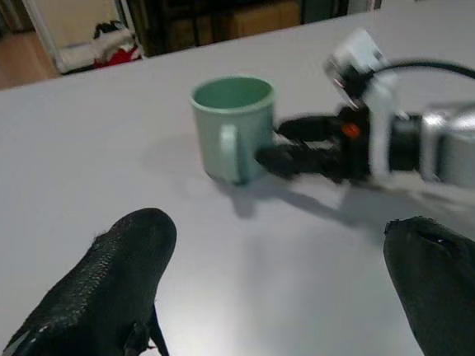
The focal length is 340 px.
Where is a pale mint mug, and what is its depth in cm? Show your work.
Pixel: (232, 150)
Edges: (197, 130), (272, 130)
Size in pixels = 272 - 197 = 75 px
True size ≈ 7.1 cm
Distance = focal length * true size / size in pixels = 340 * 7.1 / 75 = 32.2 cm
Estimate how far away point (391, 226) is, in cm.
9.8
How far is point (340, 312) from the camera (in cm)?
22.9
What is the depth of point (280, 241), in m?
0.279
